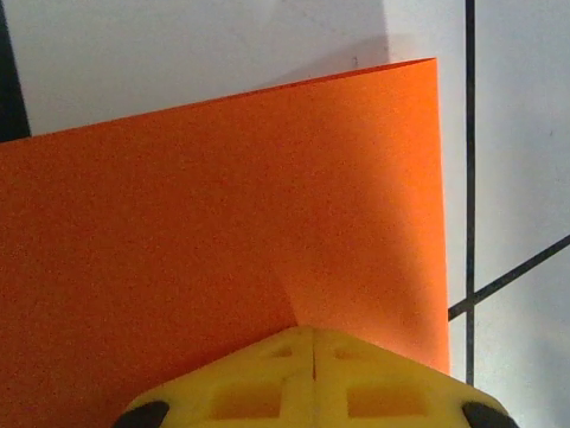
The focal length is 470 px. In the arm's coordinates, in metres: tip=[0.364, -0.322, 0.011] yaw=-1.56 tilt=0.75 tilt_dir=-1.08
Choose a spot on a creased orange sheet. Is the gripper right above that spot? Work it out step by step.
Creased orange sheet: at (107, 256)
Going straight down, the gripper lands at: (304, 350)
Error right in the picture ≈ -0.038 m
Error up in the picture ≈ 0.027 m
Picture right, in the arm's axes = (cos(yaw), sin(yaw)) = (cos(-1.56), sin(-1.56)) = (0.011, -1.000)
Picture up, in the arm's axes = (-sin(yaw), cos(yaw)) = (1.000, 0.011)
Move = error right · picture right + error up · picture up = -0.038 · (0.011, -1.000) + 0.027 · (1.000, 0.011) = (0.027, 0.038) m
New position = tip + move = (0.364, -0.322) + (0.027, 0.038) = (0.391, -0.284) m
Length of the move = √(0.027² + 0.038²) = 0.047 m
Lined up (within 0.02 m)? 0.047 ≥ 0.02, so no
